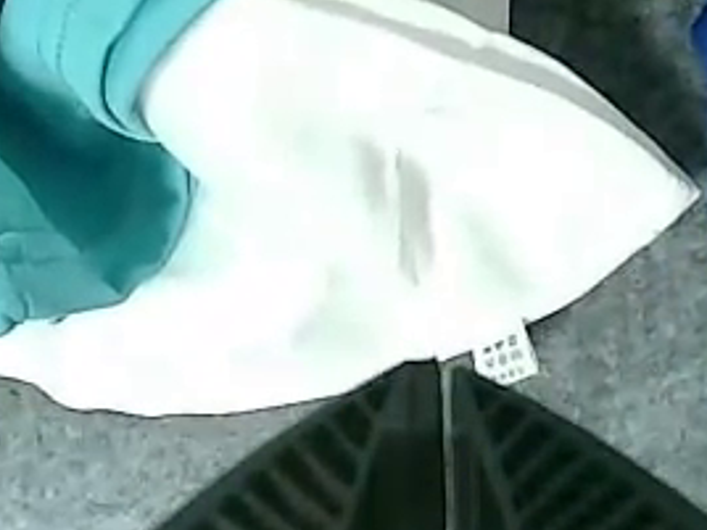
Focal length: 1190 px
distance from camera to the white shirt @ (x=352, y=217): 22.9 centimetres.
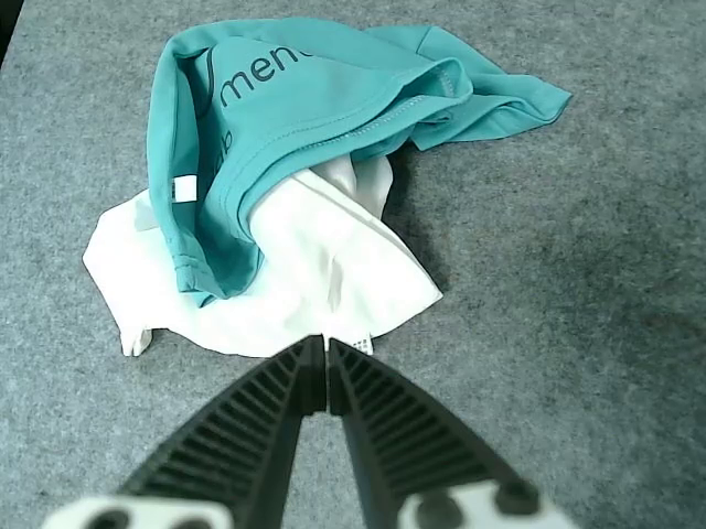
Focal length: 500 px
distance from camera to the white shirt @ (x=299, y=277): 26.4 centimetres.
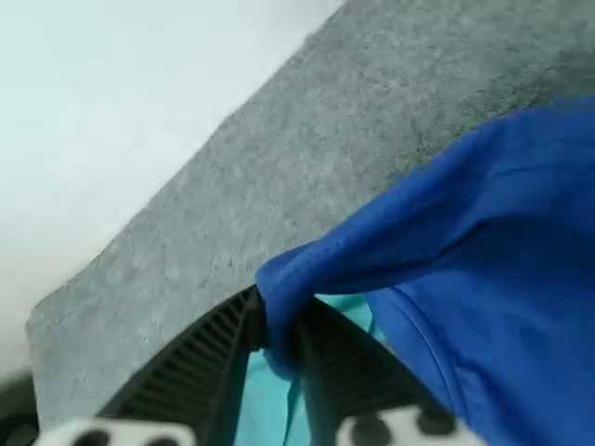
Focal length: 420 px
distance from camera to point (x=229, y=130): 41.0 centimetres.
